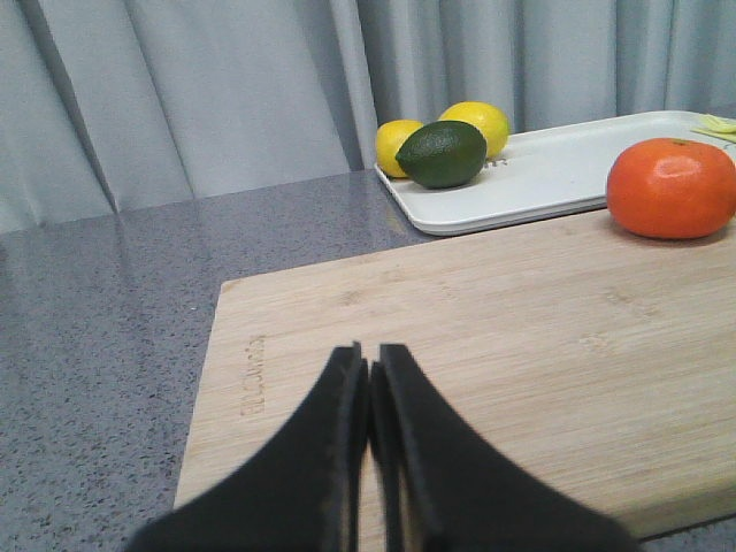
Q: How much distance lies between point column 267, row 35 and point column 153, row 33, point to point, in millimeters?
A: ~117 mm
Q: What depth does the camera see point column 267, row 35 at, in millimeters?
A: ~614 mm
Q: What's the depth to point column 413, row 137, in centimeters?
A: ~53.8 cm
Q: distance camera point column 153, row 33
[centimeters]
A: ~59.5 cm
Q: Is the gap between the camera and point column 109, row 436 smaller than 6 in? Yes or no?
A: no
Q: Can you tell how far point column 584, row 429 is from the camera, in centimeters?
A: ~20.5 cm
